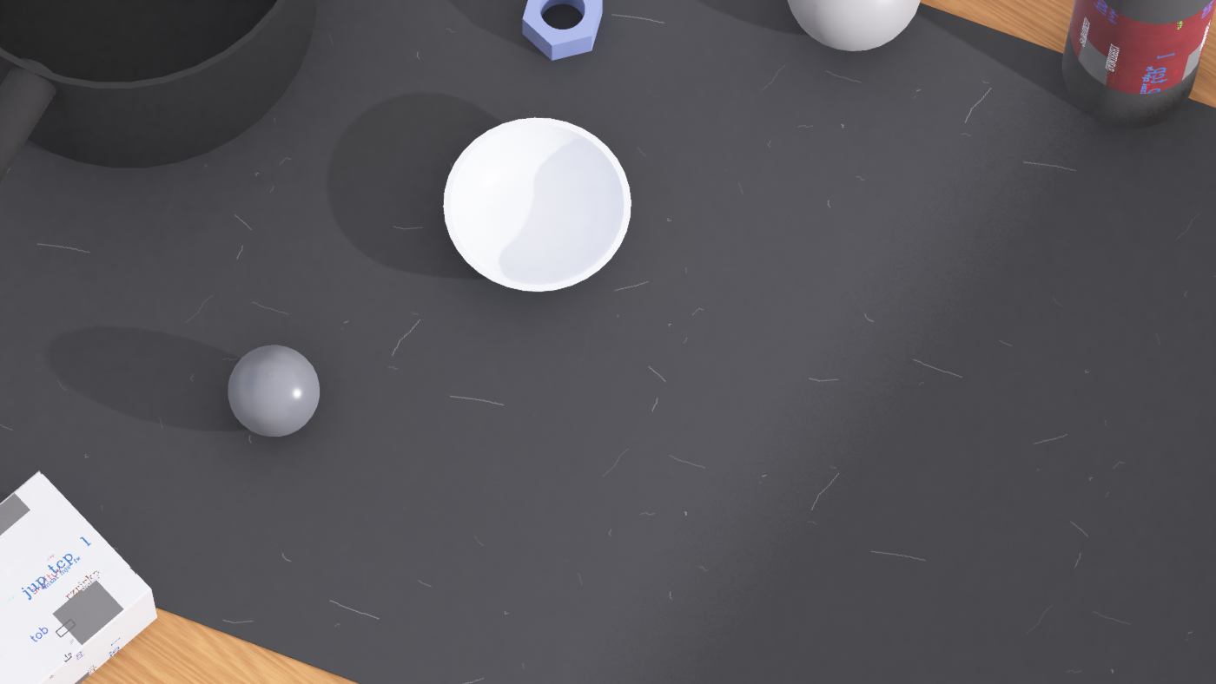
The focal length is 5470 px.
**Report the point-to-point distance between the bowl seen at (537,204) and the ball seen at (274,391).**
0.16 metres

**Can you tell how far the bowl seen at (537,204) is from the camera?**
2.43 metres

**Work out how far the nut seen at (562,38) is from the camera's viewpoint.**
2.44 metres

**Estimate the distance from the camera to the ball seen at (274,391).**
2.36 metres

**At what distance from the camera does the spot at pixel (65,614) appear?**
2.32 metres

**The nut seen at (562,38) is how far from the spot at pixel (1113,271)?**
0.27 metres

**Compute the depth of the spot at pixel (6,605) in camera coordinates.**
2.32 metres

